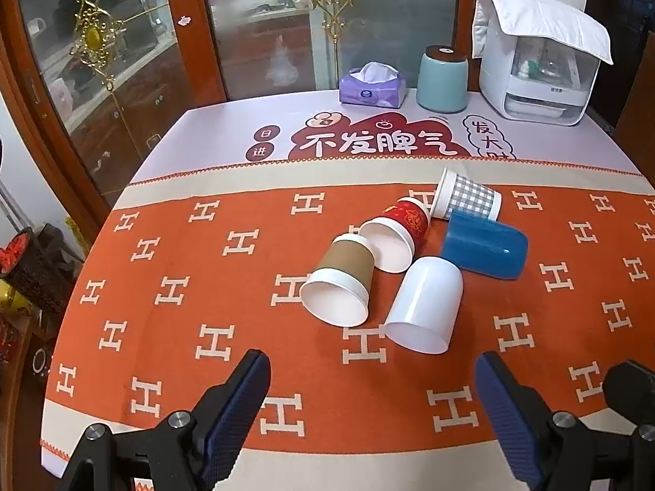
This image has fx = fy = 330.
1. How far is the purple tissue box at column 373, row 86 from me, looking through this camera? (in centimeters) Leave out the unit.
64.0
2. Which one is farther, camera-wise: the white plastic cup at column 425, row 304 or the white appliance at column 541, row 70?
white appliance
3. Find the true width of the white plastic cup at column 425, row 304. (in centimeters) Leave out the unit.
6.7
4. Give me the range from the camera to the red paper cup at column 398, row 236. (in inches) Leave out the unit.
14.2
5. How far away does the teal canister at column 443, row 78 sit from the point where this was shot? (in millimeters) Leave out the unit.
594
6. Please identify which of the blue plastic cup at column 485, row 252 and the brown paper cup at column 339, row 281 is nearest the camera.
brown paper cup
